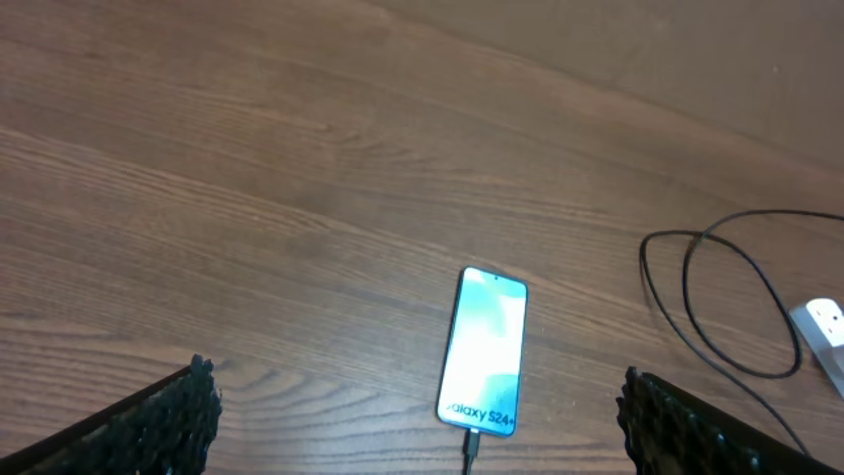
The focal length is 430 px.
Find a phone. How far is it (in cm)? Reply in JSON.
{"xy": [482, 371], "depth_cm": 41.0}
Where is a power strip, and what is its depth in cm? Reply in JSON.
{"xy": [819, 317], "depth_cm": 53.3}
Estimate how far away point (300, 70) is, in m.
0.541
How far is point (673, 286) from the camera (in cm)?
53.0
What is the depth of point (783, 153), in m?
0.733
